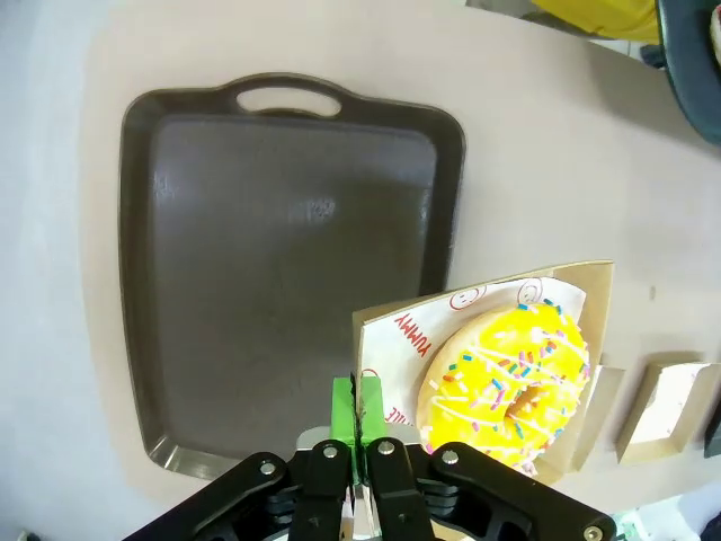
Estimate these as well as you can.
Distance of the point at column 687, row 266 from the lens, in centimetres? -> approximately 35.8 cm
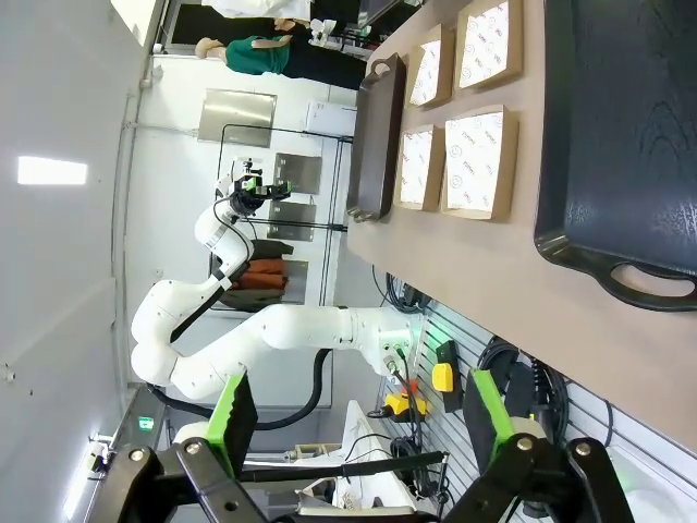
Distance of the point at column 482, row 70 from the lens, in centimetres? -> approximately 48.5 cm
